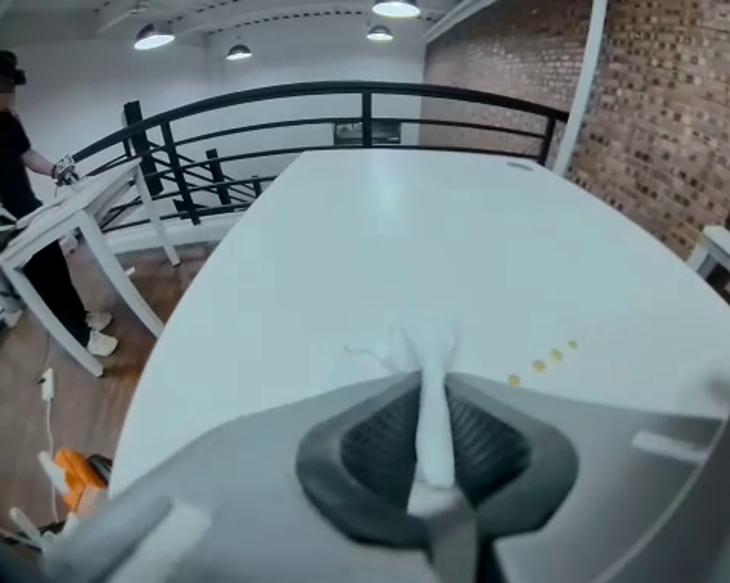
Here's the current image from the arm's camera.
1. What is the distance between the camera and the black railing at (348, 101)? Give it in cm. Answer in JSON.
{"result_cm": 419}
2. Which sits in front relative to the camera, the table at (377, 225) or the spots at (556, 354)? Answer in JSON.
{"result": "spots"}
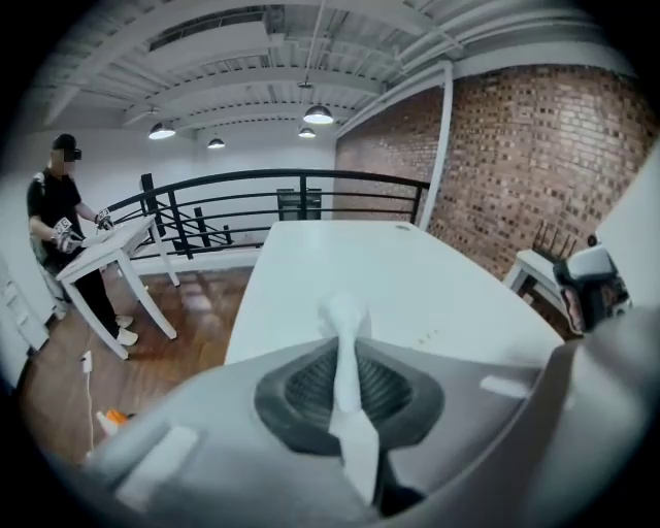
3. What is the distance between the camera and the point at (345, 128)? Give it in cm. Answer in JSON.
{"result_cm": 386}
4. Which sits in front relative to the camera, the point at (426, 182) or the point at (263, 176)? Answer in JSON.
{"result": "point at (263, 176)"}
